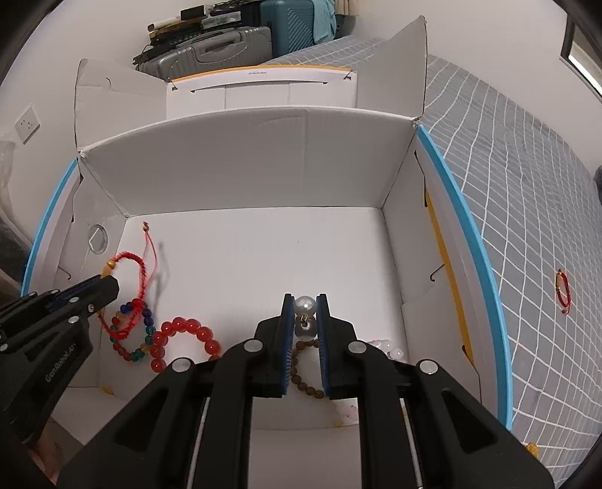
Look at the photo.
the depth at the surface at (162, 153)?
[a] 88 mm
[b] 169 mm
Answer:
[b] 169 mm
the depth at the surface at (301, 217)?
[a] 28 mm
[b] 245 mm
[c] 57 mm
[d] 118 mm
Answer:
[b] 245 mm
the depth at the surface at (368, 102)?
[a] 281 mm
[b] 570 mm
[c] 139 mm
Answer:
[a] 281 mm
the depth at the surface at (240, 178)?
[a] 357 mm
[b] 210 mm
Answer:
[b] 210 mm
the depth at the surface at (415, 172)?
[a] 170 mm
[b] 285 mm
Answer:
[a] 170 mm
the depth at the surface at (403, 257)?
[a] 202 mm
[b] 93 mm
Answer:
[a] 202 mm
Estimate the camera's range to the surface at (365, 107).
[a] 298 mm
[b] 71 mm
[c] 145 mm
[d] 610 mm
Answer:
[a] 298 mm
